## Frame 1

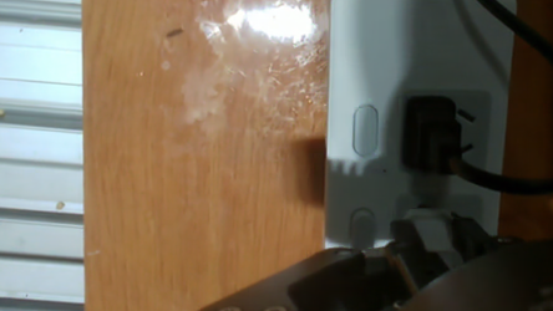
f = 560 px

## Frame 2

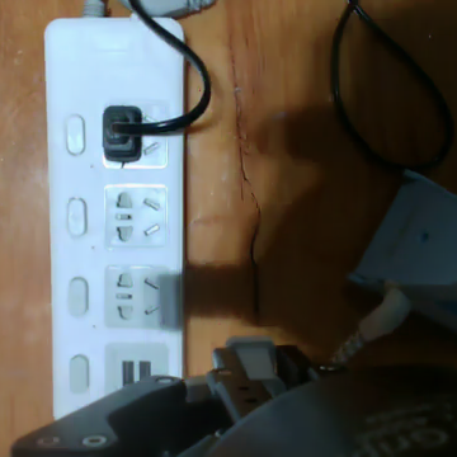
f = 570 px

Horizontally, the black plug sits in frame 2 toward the left.
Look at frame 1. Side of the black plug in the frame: right.
